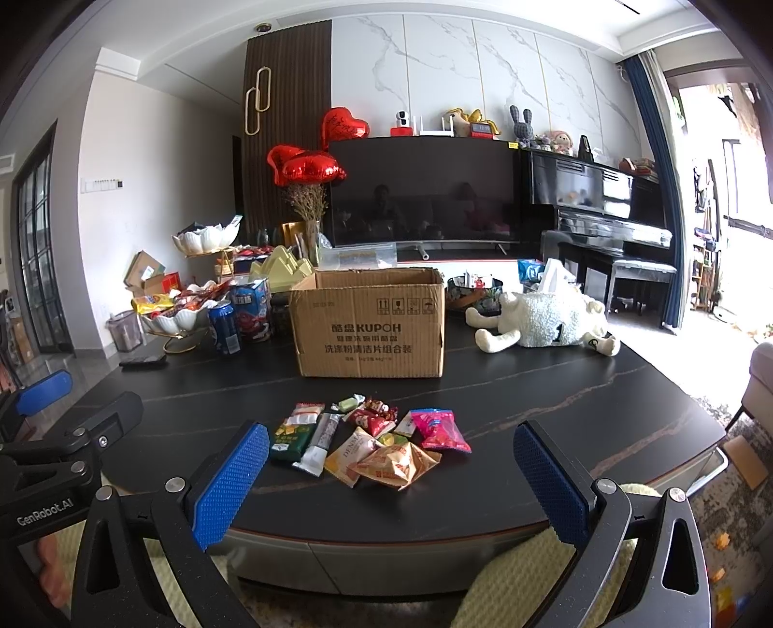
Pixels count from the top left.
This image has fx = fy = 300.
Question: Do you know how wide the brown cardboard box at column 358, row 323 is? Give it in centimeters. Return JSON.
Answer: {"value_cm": 23.0}

